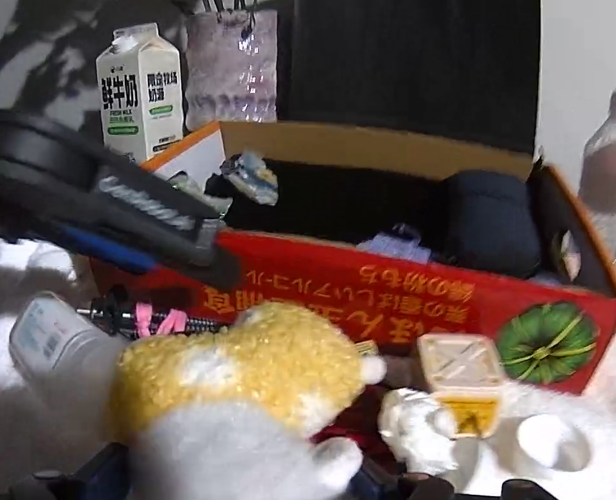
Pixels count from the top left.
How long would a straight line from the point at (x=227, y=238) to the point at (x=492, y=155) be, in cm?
Roughly 26.9 cm in a straight line.
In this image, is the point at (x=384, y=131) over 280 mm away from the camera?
yes
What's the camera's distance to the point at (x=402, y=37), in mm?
Estimated at 428 mm.
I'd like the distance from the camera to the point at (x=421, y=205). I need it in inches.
I'd estimate 15.8 in.
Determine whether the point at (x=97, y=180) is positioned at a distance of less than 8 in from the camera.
yes
